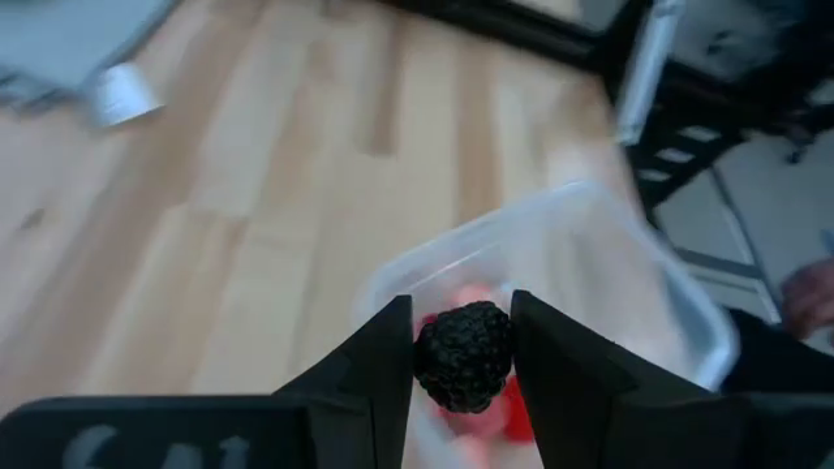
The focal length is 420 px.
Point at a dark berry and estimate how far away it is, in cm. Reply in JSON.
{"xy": [464, 345], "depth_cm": 9.5}
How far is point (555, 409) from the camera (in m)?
0.077
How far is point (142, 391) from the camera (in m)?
0.197
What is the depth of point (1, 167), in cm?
23.3
